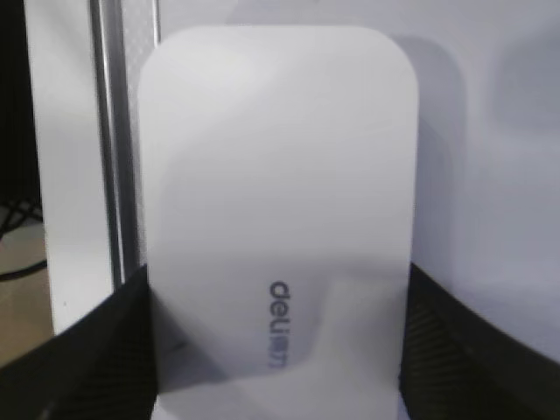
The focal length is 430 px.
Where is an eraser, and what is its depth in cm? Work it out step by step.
Position in the image: (278, 193)
Endpoints: (144, 222), (412, 222)
Span in pixels = 412 - 144 = 268 px
Real span: about 5.9 cm
Distance = focal length * real span / span in pixels = 430 * 5.9 / 268 = 9.5 cm
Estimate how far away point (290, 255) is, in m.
0.096
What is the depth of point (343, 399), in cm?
10.5
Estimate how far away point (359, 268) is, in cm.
9.7
